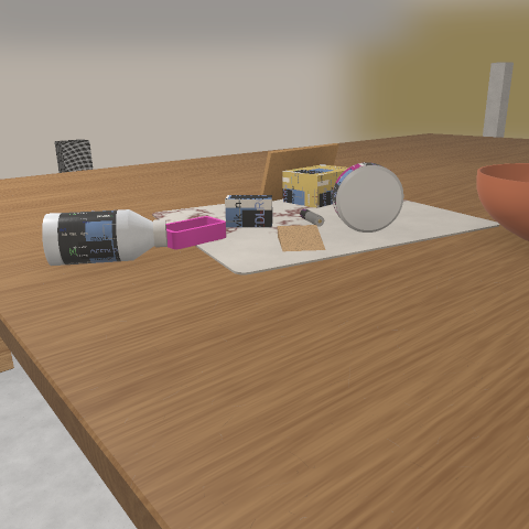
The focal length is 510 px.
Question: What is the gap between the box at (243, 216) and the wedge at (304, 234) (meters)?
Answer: 0.04 m.

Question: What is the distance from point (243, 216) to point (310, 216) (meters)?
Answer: 0.09 m.

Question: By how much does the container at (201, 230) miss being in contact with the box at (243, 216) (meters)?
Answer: 0.03 m.

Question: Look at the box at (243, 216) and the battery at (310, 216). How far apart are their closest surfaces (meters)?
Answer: 0.04 m.

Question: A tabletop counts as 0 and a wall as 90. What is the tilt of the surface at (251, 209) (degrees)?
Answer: 90°.

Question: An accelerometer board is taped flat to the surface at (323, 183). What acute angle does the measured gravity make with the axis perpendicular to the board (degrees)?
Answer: 90°.

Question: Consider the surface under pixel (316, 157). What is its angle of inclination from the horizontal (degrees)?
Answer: 73°.

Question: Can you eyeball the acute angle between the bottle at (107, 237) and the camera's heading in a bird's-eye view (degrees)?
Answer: 81°.

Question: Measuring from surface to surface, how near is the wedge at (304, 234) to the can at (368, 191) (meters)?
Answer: 0.03 m.

